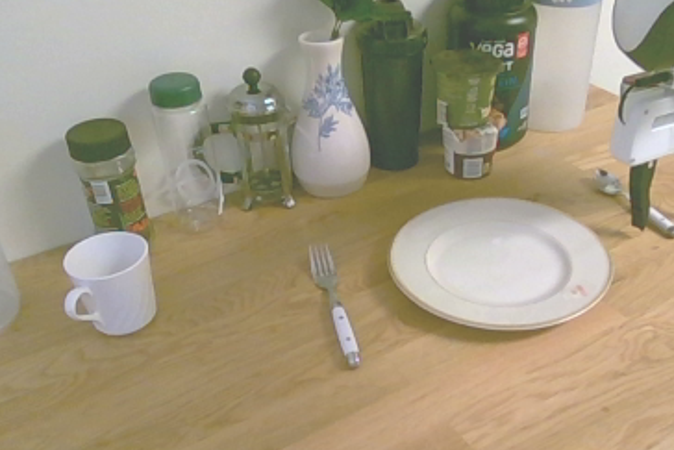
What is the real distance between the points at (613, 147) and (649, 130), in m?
0.04
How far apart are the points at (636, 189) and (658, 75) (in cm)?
14.0
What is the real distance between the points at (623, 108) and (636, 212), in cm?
15.3
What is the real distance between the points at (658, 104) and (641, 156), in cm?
5.9
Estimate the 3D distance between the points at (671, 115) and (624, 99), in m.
0.07
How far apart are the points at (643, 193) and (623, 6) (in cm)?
25.5
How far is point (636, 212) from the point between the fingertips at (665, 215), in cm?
5.3
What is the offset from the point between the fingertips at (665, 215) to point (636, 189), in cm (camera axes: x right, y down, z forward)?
-5.3, -2.8, -4.5
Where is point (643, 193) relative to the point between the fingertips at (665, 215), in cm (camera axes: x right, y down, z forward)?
-4.7, -2.2, -5.5
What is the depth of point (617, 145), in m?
0.82
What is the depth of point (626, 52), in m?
0.70
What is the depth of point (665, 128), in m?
0.82
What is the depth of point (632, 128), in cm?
79.8
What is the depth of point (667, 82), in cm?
80.2
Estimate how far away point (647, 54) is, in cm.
67.7
